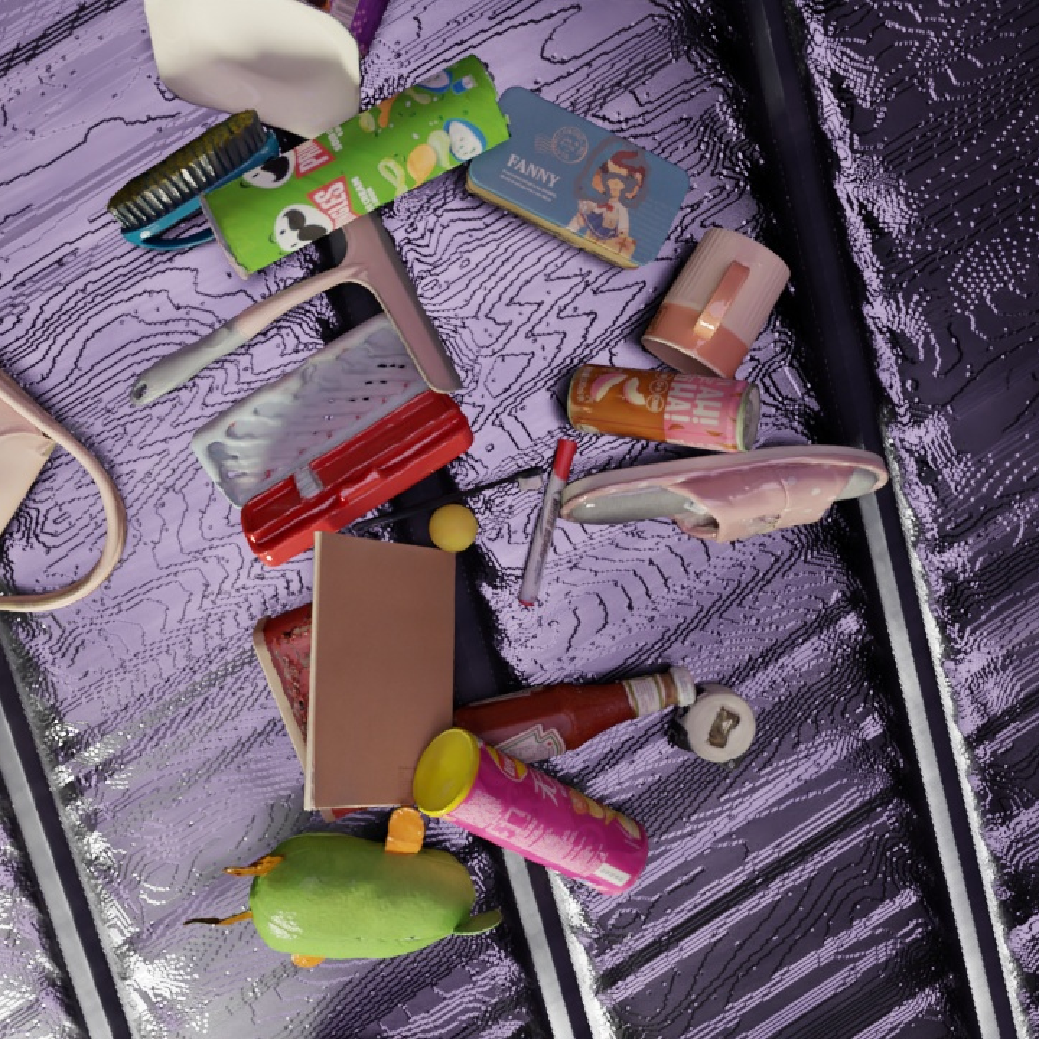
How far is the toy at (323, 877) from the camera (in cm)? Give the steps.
Edges: (185, 923), (450, 855)
Actual size parallel to the image plane ≈ 22.4 cm
Size in pixels = sqrt((450 - 185)^2 + (923 - 855)^2) = 274 px
Focal length ≈ 1320 px
Distance from the camera = focal length * actual size / size in pixels = 1320 * 22.4 / 274 = 107.9 cm
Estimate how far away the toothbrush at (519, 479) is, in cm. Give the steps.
Edges: (355, 530), (546, 470)
Actual size parallel to the image plane ≈ 16.3 cm
Size in pixels = sqrt((546 - 355)^2 + (530 - 470)^2) = 200 px
Distance from the camera = focal length * actual size / size in pixels = 1320 * 16.3 / 200 = 107.6 cm
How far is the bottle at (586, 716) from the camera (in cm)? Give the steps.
Edges: (456, 726), (690, 674)
Actual size parallel to the image plane ≈ 20.3 cm
Size in pixels = sqrt((690 - 456)^2 + (726 - 674)^2) = 240 px
Distance from the camera = focal length * actual size / size in pixels = 1320 * 20.3 / 240 = 111.7 cm
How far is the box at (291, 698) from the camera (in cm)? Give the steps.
Edges: (279, 613), (330, 820)
Actual size parallel to the image plane ≈ 17.4 cm
Size in pixels = sqrt((330 - 279)^2 + (820 - 613)^2) = 213 px
Distance from the camera = focal length * actual size / size in pixels = 1320 * 17.4 / 213 = 107.8 cm
